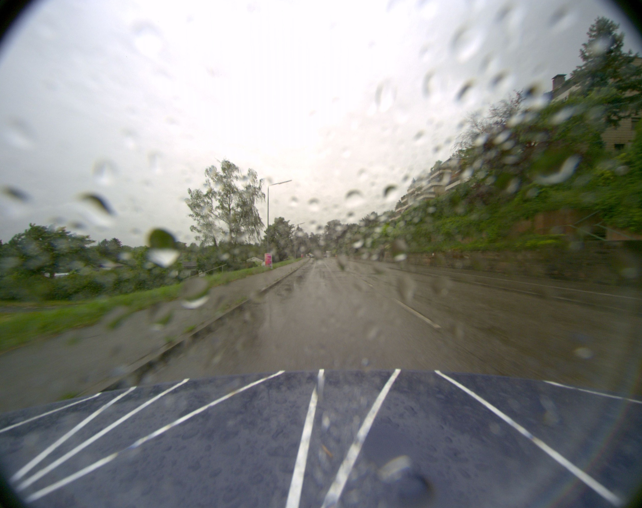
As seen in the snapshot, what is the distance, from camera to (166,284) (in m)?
18.5

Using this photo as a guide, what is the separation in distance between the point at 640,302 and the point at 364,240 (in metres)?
44.9

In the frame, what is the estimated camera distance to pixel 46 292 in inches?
719

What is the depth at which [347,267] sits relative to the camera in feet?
84.7

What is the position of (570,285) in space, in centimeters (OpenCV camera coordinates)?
(940, 111, 853)

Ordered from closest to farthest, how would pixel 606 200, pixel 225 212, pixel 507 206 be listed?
pixel 606 200
pixel 507 206
pixel 225 212

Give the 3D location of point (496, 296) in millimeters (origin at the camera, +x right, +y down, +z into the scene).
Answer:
(6148, 1387, 7948)

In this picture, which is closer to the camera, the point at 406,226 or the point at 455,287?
the point at 455,287

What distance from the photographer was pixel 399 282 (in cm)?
1223

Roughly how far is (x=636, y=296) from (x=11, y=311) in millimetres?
31940

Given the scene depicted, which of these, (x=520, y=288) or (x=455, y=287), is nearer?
(x=520, y=288)

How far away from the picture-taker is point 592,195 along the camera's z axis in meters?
11.7

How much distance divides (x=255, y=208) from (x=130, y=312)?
82.9ft

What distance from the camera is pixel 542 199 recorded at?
11.1 m

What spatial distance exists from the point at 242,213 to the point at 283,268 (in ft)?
31.7

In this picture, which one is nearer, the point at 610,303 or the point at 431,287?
the point at 610,303

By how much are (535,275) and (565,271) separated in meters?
1.21

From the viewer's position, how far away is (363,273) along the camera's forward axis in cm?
1824

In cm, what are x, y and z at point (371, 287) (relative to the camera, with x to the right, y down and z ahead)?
(239, 148, 1087)

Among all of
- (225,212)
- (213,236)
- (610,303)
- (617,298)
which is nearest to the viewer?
(610,303)

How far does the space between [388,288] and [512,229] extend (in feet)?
27.1

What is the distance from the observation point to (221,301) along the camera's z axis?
7.90 metres

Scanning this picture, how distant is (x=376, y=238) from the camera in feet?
136
